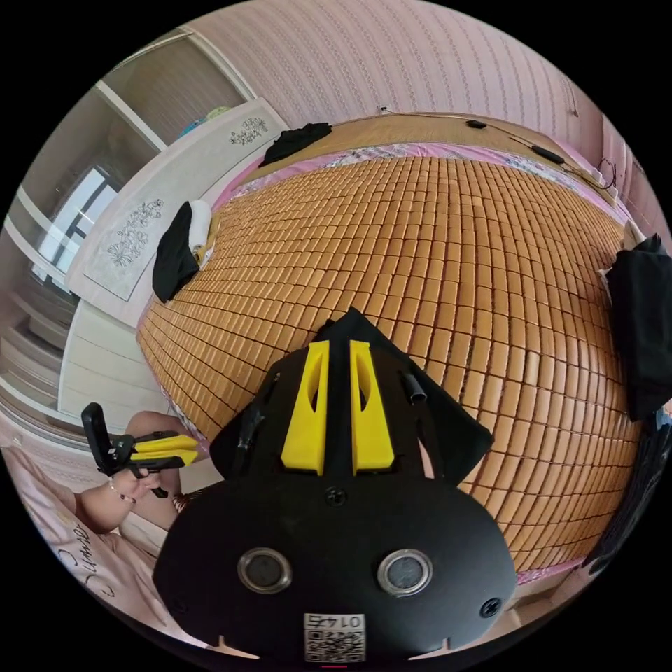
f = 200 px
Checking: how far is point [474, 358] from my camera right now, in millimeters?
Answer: about 212 millimeters
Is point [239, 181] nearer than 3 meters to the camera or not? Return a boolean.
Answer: true
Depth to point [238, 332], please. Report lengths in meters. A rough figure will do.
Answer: about 0.38 meters
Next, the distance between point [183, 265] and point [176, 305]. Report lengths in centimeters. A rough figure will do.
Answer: about 15 centimeters
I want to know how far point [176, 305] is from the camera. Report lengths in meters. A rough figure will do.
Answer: about 0.57 meters
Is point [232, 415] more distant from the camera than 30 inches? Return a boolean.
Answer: false
